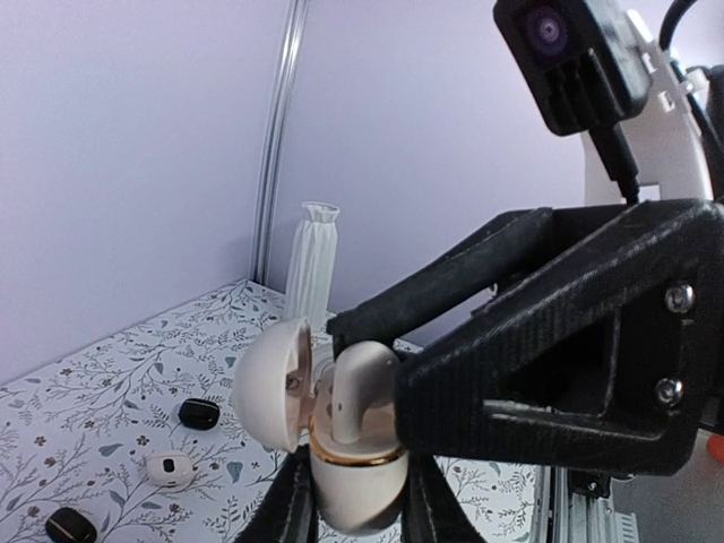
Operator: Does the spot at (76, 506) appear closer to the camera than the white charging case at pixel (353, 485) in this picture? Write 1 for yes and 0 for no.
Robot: 0
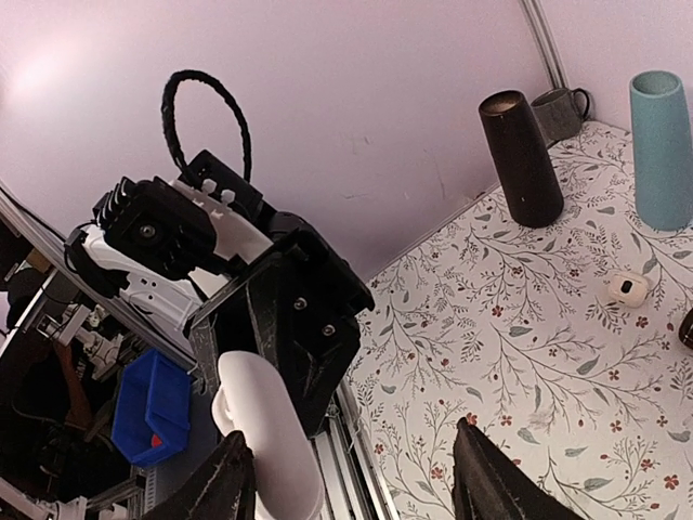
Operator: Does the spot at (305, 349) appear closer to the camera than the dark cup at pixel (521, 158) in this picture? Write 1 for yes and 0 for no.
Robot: 1
